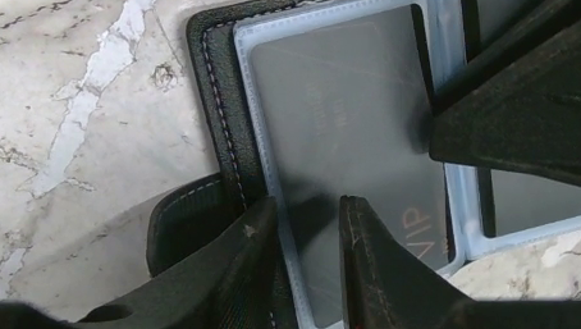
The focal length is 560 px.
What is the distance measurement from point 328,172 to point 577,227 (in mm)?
107

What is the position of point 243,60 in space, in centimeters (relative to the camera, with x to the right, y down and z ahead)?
(-1.1, -2.6, 14.0)

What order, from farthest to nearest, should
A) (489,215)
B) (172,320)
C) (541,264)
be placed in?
(541,264)
(489,215)
(172,320)

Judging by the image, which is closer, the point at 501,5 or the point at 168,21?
the point at 168,21

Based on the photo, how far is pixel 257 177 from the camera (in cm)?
14.9

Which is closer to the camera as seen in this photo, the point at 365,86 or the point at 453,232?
the point at 365,86

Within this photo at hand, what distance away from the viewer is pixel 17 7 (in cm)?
12.1

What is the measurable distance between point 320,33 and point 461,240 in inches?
3.36

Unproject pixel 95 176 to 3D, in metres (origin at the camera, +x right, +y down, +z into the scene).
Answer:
(-0.046, 0.003, 0.137)

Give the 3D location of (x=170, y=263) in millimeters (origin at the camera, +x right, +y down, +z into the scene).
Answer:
(-30, 25, 146)

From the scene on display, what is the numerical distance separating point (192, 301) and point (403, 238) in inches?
4.03

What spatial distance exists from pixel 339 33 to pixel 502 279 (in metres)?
0.122

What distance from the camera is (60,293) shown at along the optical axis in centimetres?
14.0

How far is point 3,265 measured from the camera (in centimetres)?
13.3

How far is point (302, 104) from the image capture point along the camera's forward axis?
14.7 cm

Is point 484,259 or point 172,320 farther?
point 484,259

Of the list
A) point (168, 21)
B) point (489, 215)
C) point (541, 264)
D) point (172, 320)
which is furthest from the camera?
point (541, 264)

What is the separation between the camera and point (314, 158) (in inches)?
5.97

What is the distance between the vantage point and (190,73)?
14.0 centimetres

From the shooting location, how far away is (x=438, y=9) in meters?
0.155

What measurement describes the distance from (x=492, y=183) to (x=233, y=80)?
0.094 metres

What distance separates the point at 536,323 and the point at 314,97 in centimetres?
11.8

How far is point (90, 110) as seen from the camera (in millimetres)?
132
